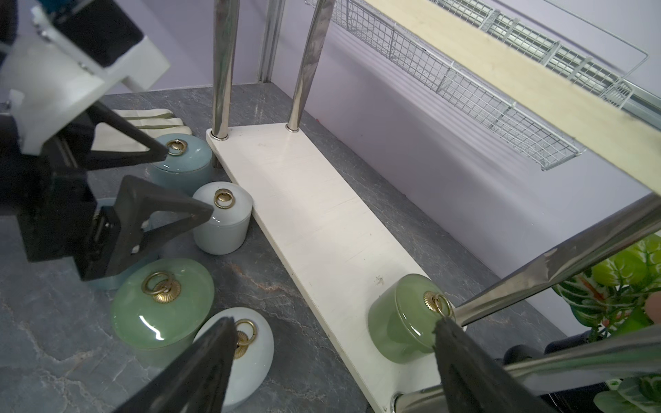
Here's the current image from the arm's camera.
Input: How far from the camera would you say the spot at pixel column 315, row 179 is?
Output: 0.448m
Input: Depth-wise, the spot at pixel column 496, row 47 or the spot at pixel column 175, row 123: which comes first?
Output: The spot at pixel column 496, row 47
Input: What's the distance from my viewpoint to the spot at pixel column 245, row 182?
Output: 0.372m
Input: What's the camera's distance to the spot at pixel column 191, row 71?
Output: 0.604m
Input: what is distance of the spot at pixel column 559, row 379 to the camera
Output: 0.139m
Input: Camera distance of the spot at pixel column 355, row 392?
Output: 0.304m
